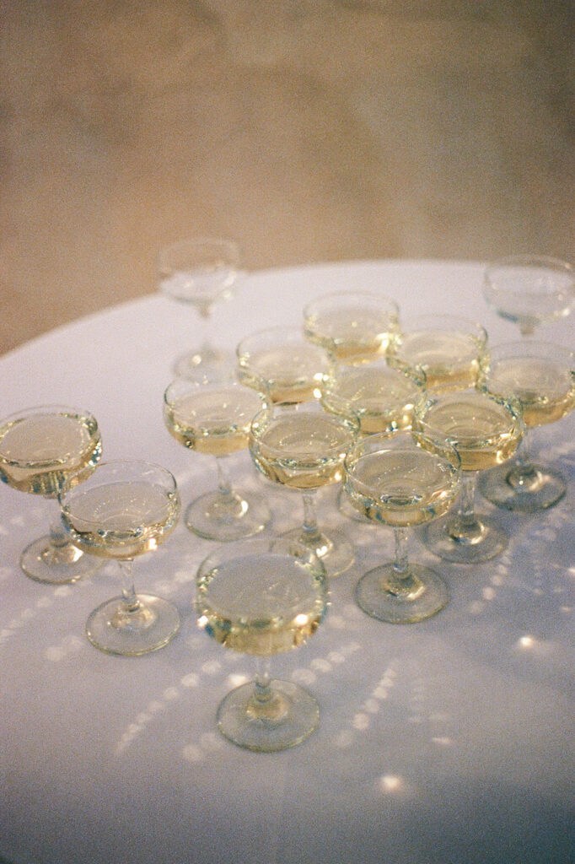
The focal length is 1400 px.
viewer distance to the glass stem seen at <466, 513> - 47.2 inches
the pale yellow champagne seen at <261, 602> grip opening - 3.5 inches
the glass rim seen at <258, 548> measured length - 3.2 inches
